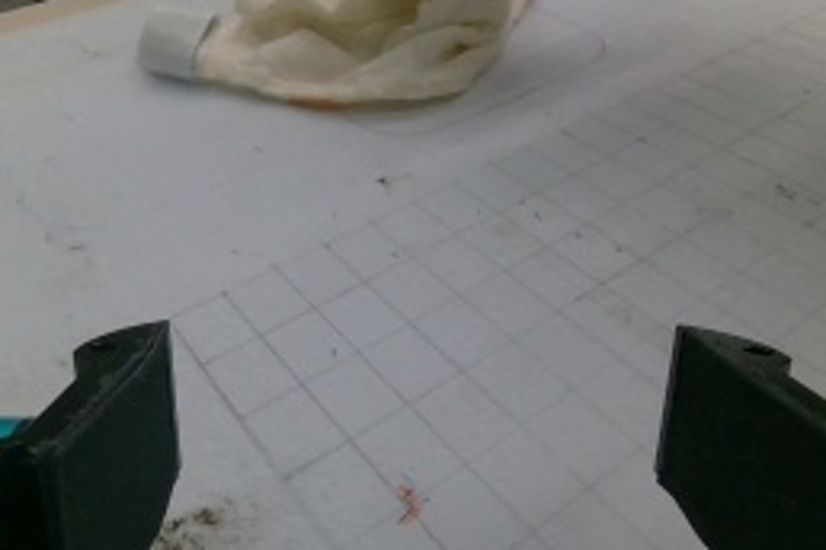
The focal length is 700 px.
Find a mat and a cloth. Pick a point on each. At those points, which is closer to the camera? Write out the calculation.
Mat: pixel (507, 314), depth ≈ 21.4 cm
Cloth: pixel (379, 20), depth ≈ 31.7 cm
Depths: 21.4 < 31.7
Closer to the camera: mat
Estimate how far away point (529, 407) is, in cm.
18.8
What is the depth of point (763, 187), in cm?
25.8
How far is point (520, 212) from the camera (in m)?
0.252
